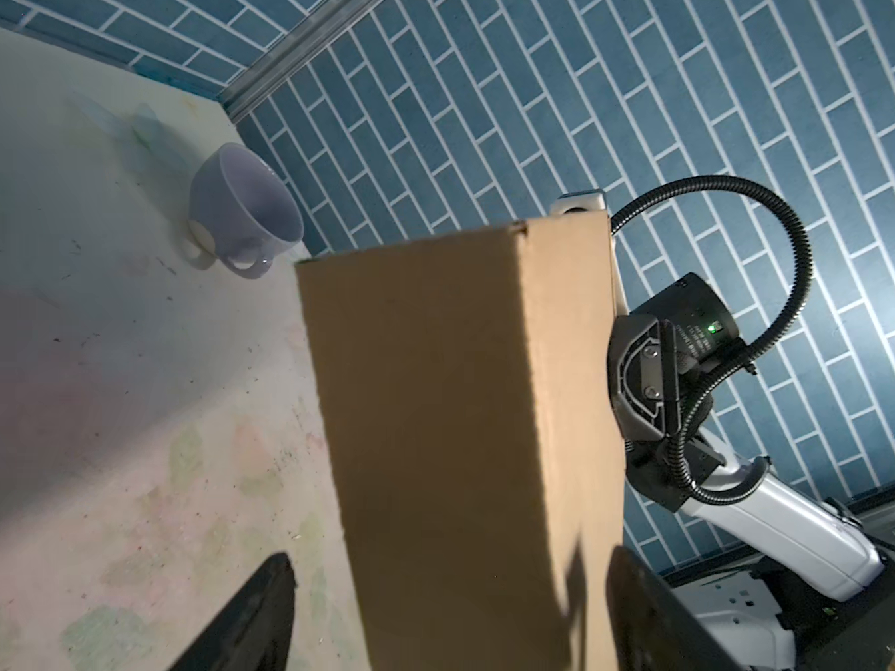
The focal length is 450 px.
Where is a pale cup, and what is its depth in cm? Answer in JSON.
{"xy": [246, 219], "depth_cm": 44.4}
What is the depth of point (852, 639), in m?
0.374
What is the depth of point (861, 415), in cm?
68.2
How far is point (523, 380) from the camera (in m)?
0.066
